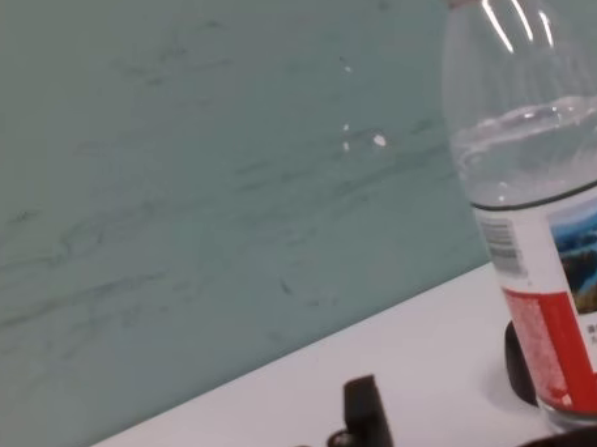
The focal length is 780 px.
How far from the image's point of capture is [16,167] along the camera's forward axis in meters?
0.526

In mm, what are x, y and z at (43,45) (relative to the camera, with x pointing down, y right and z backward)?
(-115, -163, -520)

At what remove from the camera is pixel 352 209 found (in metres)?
0.587

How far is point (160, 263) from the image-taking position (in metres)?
0.557

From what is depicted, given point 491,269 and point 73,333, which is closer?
point 73,333

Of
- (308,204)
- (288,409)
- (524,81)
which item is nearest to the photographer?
(524,81)

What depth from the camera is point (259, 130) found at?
1.844 ft

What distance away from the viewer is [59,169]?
0.532 meters

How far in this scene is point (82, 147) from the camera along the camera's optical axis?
1.752 feet

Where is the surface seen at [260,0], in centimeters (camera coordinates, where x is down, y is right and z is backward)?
(-15.5, -2.6, -55.0)

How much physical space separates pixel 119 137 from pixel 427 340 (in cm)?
24.8

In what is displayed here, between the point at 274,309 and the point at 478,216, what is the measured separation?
29.5 cm

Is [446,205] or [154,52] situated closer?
[154,52]

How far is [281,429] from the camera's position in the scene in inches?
18.81

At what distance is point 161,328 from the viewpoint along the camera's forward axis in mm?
563

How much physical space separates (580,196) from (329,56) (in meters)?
0.320

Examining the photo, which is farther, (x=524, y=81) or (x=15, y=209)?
(x=15, y=209)

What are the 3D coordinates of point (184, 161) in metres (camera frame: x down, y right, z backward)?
(-0.043, -0.079, -0.552)

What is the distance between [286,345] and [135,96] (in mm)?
210

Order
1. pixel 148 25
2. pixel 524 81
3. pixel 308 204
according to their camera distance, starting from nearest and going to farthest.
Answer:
pixel 524 81 → pixel 148 25 → pixel 308 204

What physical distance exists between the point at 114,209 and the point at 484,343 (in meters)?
0.262

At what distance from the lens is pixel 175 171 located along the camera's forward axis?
21.71 inches

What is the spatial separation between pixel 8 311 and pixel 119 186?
0.109 meters
